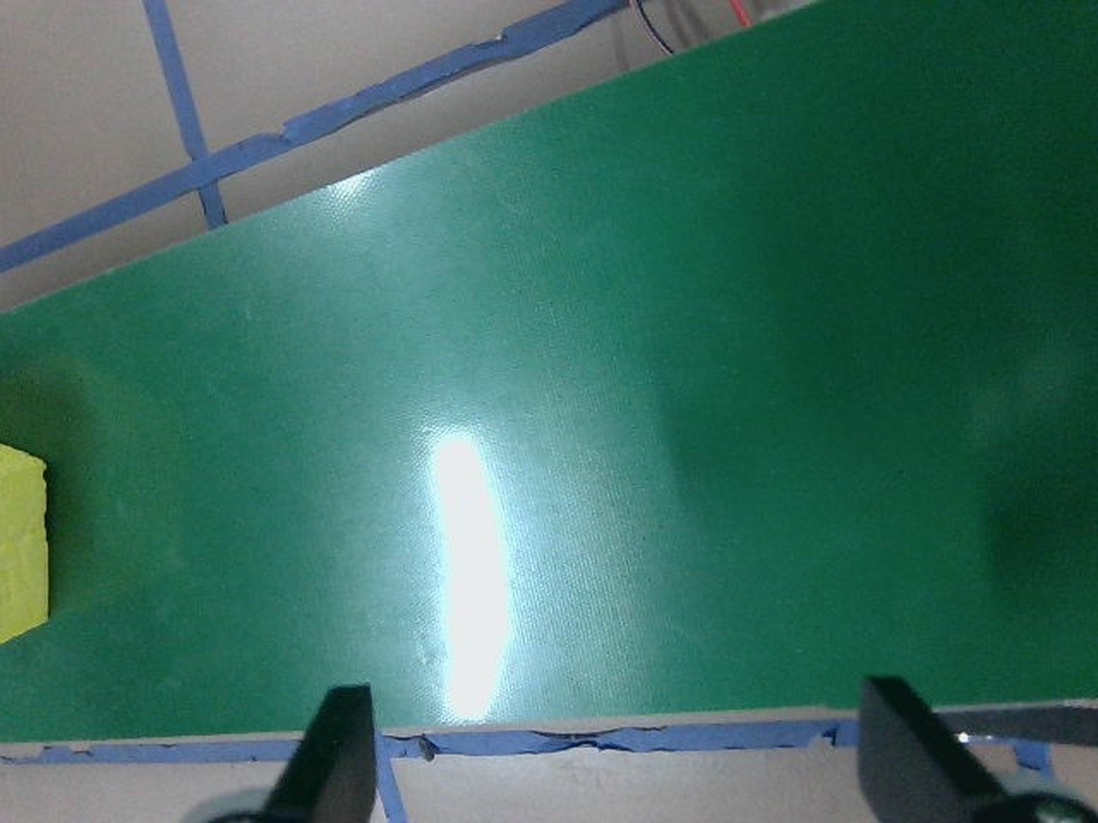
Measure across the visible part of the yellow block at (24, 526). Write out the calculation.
Physical size ≈ 6.3 cm
Edge pixels: (24, 453), (24, 631)
Apparent size = 631 - 453 = 178 px
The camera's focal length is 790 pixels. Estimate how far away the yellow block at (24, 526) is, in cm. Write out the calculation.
Distance = focal length · physical size / apparent size = 790 · 6.3 / 178 = 28.0 cm
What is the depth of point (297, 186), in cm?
29.0
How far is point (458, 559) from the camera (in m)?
0.21
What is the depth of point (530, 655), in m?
0.21
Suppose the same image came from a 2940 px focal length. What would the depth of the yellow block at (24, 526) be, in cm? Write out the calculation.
Distance = focal length · physical size / apparent size = 2940 · 6.3 / 178 = 104.1 cm
